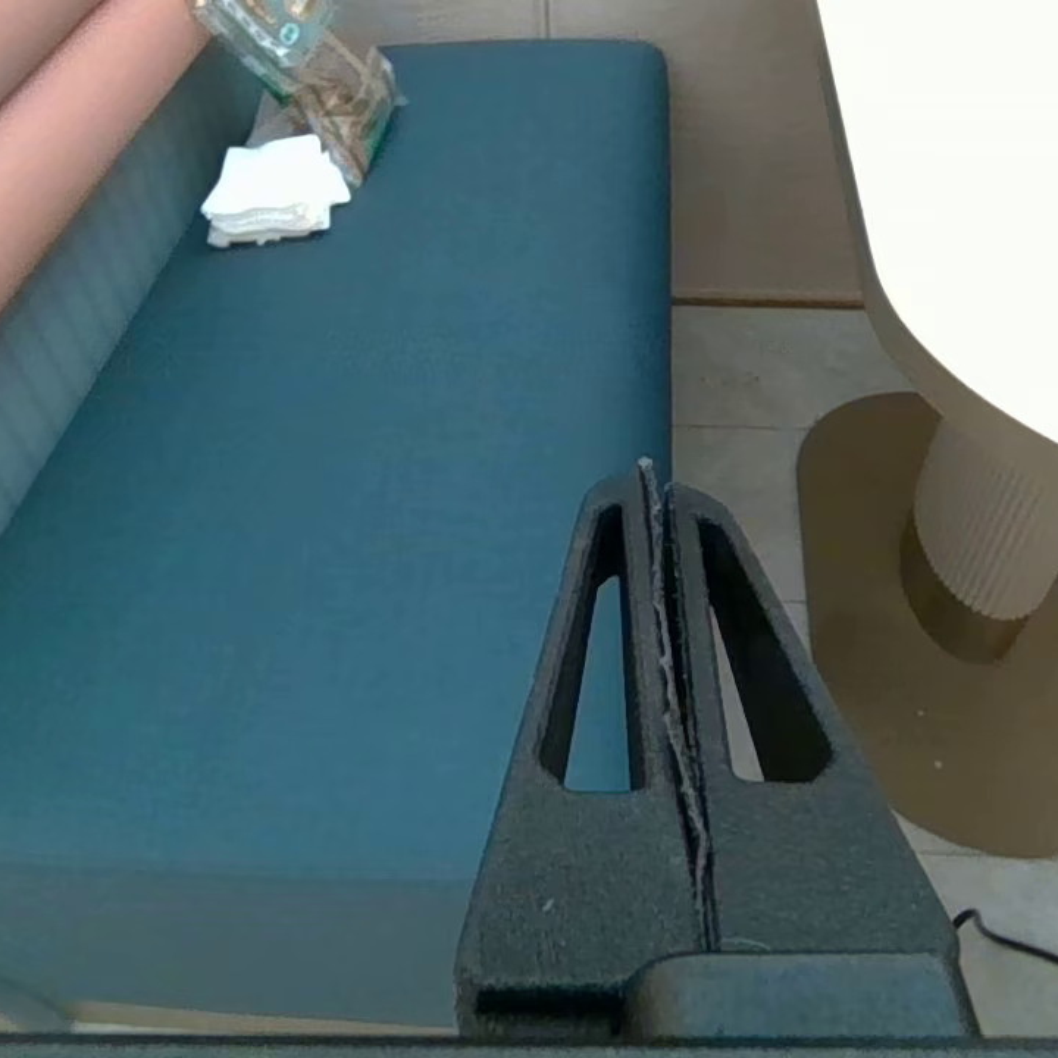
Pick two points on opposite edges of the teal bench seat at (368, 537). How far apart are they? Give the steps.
Real size ≈ 126.9 cm
Endpoints: (90, 1001), (658, 55)
Size in the image = √((658 − 90)² + (1001 − 55)²) = 1103 px
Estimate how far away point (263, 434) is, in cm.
81.2
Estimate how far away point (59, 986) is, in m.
0.806
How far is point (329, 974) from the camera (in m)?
0.735
